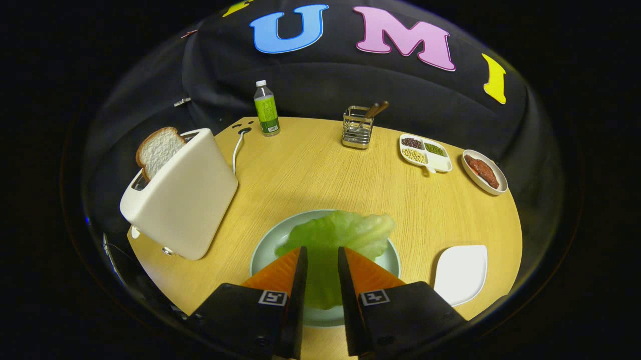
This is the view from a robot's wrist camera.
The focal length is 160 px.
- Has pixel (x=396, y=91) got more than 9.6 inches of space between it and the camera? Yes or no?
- yes
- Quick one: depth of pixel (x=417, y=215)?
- 26.4 centimetres
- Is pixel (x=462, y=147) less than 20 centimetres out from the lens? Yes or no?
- no
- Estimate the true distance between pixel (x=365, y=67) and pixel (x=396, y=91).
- 14.2 centimetres
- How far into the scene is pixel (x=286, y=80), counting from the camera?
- 48.6 centimetres
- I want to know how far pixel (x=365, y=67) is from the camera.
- 38.6 centimetres
